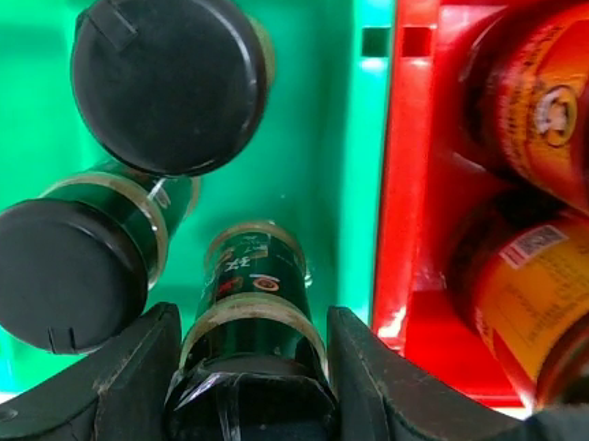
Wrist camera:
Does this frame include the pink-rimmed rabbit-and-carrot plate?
No

Please identify which of point column 272, row 230 and the short dark black-capped bottle seen at column 253, row 421 is nearest the camera.
The short dark black-capped bottle seen at column 253, row 421

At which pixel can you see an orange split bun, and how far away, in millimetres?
No orange split bun in view

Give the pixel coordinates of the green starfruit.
Not in the image

Which sits closer to the camera, point column 301, row 133 or point column 566, row 14, in this frame?
Point column 566, row 14

How far off is point column 261, row 68 from whoever took this picture? Roughly is fine.
109mm

Check whether the camera can see a green bin.
Yes

